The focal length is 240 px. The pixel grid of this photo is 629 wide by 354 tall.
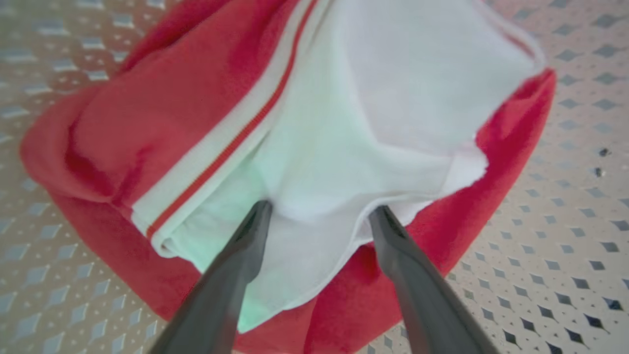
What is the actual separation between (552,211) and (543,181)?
0.02m

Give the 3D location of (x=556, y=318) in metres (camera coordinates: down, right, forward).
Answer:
(0.068, 0.128, 0.117)

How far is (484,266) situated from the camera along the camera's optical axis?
0.15 meters

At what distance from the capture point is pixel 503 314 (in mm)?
134

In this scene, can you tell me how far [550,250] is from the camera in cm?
12.8

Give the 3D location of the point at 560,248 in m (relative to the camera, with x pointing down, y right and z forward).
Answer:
(0.033, 0.137, 0.125)

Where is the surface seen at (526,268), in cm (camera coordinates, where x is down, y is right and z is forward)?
(4.7, 12.6, 13.5)

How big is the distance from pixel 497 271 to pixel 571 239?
0.04 meters

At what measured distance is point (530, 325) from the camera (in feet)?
0.40

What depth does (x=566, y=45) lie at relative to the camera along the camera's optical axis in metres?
0.10

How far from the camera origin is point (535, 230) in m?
0.14

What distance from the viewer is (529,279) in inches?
5.21

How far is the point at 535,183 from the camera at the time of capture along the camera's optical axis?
13.6 cm

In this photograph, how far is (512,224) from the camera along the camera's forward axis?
0.14m
